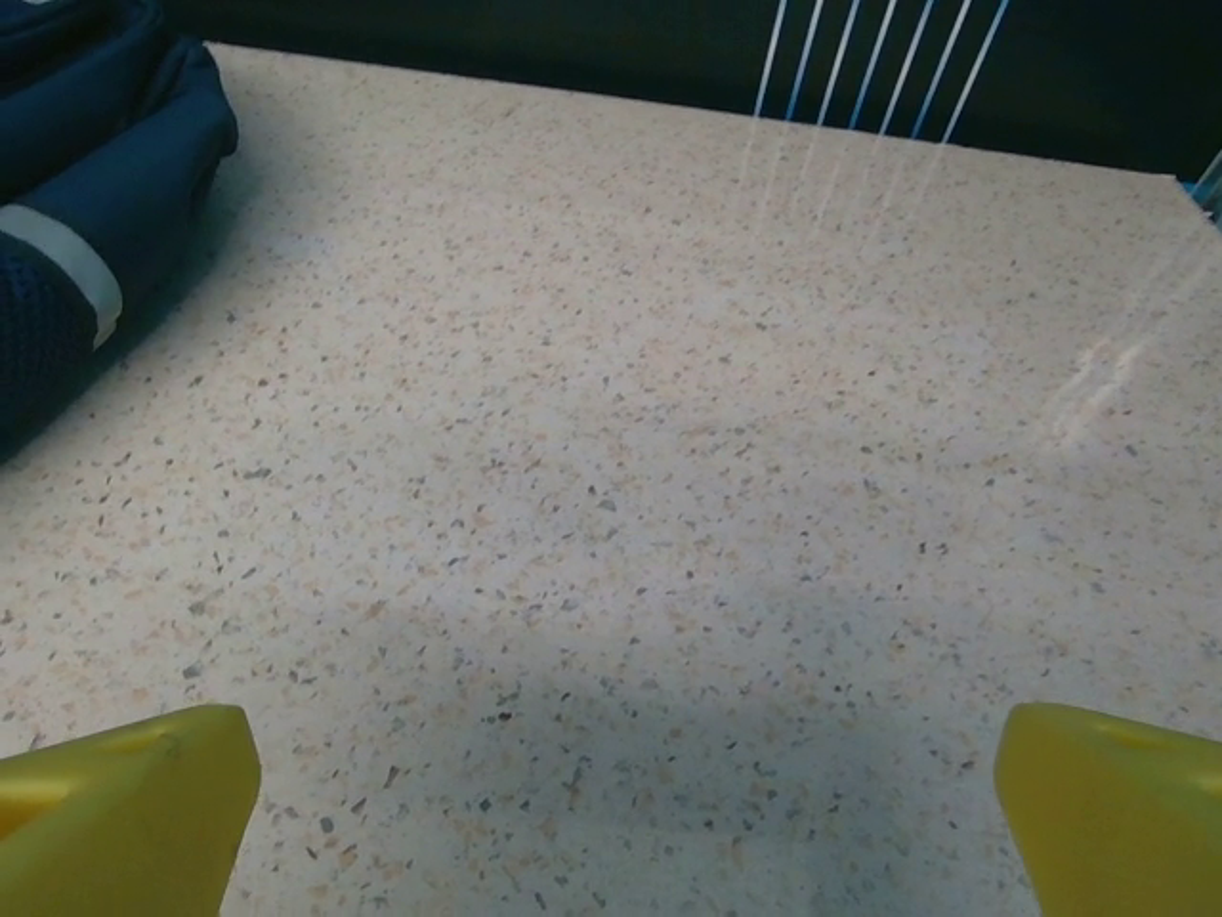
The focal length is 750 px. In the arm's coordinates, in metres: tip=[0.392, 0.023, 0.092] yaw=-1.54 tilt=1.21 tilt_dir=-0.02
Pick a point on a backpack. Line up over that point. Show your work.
Backpack: pixel (86, 172)
Where the gripper would land: (578, 903)
Offset right in the image ≈ -0.149 m
Offset up in the image ≈ 0.165 m
Image right, in the arm's axes = (cos(yaw), sin(yaw)) = (cos(-1.54), sin(-1.54)) = (0.031, -1.000)
Image up, in the arm's axes = (-sin(yaw), cos(yaw)) = (1.000, 0.031)
Move = offset right × image right + offset up × image up = -0.149 × (0.031, -1.000) + 0.165 × (1.000, 0.031) = (0.160, 0.154) m
Target = tip + move = (0.392, 0.023) + (0.160, 0.154) = (0.552, 0.177) m
Length of the move = √(0.160² + 0.154²) = 0.222 m
Lined up before moving (within 0.02 m)? 0.222 ≥ 0.02, so no
